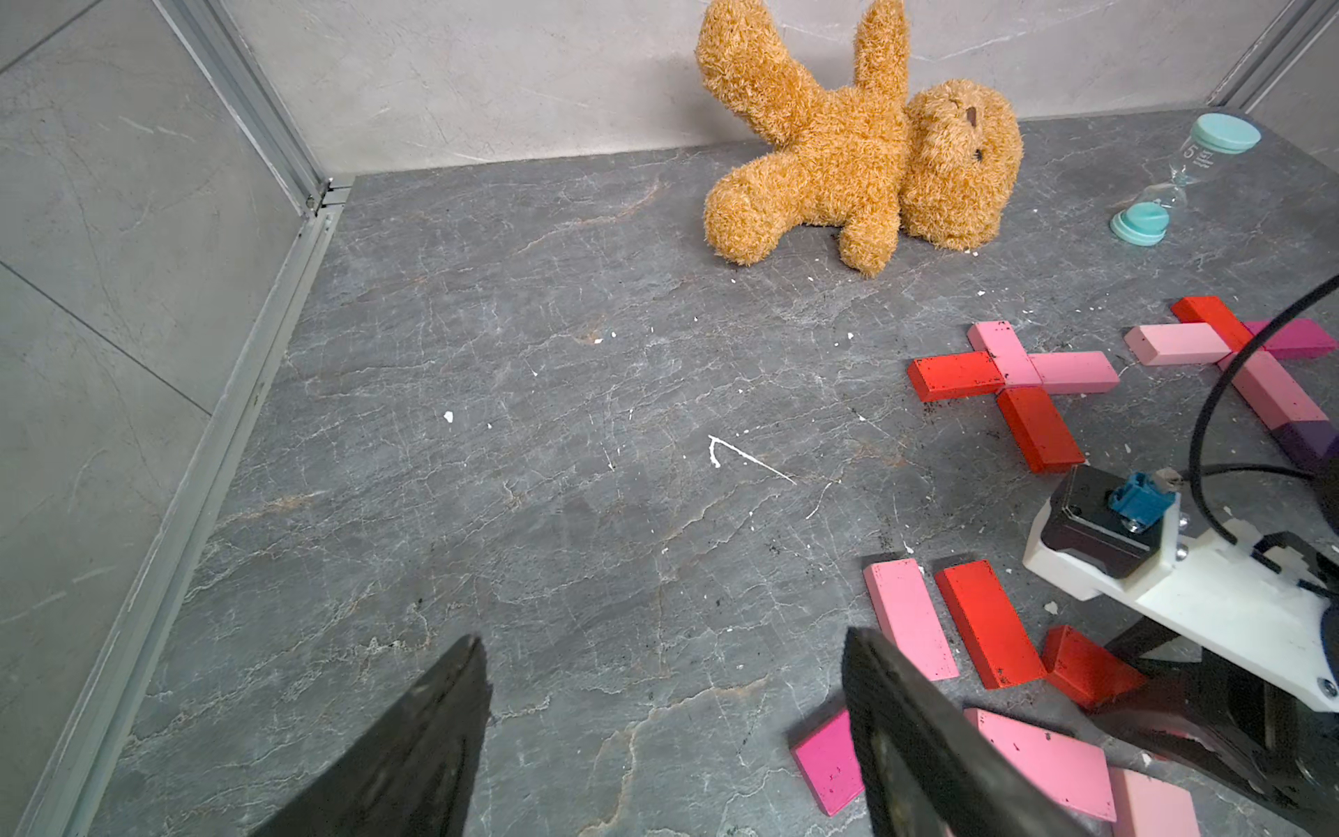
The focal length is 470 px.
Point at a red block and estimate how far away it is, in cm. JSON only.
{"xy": [1001, 652], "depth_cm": 25.7}
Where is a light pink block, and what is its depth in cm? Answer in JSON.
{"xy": [895, 579], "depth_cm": 27.8}
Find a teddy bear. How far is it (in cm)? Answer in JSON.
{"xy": [881, 164], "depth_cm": 41.5}
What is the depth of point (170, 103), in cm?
40.0
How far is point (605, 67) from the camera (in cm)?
50.6
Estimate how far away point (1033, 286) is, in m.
0.425
